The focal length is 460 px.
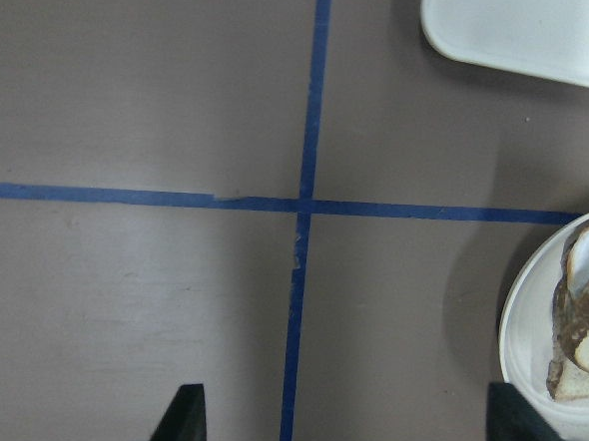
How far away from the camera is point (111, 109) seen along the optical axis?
0.306 metres

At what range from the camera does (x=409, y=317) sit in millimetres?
354

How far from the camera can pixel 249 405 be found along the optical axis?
0.358 meters

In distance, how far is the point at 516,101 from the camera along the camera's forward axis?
0.325m

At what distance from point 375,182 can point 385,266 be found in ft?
0.212

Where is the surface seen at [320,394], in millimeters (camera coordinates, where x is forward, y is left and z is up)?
(362, -21, -137)

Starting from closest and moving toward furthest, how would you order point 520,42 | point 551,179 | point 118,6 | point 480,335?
point 118,6
point 520,42
point 551,179
point 480,335

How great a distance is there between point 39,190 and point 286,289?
0.181 m

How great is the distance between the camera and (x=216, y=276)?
335 mm

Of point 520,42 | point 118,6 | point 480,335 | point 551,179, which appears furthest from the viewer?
point 480,335

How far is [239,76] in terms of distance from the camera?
308mm

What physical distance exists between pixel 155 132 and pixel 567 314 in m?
0.316

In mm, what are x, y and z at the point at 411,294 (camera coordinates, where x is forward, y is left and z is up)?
(350, -89, -57)

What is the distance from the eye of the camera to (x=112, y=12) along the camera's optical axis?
294 mm

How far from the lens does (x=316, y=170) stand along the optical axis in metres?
0.325

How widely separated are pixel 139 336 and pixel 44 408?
0.091 m

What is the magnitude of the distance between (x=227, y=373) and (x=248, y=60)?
0.227 metres

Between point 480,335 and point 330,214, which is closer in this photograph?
point 330,214

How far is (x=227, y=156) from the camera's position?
318 mm

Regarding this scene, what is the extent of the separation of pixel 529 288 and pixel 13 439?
40.6 cm

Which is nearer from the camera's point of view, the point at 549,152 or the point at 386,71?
the point at 386,71

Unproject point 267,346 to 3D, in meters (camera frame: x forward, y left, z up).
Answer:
(0.349, 0.021, -0.096)

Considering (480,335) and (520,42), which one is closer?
(520,42)
